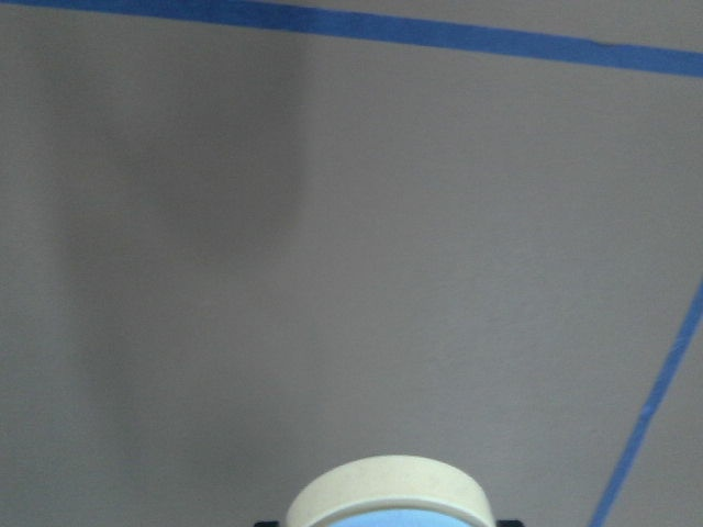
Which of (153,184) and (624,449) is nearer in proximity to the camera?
(153,184)

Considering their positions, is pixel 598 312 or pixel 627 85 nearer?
pixel 627 85

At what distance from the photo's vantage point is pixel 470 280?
0.271 m

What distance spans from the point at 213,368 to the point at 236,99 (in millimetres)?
147

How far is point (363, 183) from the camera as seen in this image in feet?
0.810

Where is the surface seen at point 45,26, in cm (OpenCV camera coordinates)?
(-12.9, -10.1, 21.4)

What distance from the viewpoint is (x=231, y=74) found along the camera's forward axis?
0.224 metres

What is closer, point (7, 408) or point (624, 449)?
point (7, 408)

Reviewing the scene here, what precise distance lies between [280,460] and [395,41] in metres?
0.246

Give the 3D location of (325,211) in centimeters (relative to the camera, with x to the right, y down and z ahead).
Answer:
(-1.3, -2.7, 25.2)

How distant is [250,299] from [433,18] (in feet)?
0.528

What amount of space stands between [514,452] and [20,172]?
1.033 ft

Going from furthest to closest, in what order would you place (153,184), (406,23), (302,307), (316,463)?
(316,463), (302,307), (153,184), (406,23)

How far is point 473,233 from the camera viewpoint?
0.260 metres

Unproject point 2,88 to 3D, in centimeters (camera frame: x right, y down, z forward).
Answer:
(-15.4, -7.8, 22.4)

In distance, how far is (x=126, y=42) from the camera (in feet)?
0.714

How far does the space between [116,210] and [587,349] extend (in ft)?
0.866

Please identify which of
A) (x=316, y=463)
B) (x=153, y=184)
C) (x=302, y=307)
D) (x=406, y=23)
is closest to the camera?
(x=406, y=23)

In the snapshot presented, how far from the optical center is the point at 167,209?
0.817 ft

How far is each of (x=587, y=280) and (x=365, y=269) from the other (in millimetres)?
120

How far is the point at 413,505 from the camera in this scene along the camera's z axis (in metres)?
0.131

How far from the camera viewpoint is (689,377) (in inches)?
11.82

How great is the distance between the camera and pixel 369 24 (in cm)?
21.8
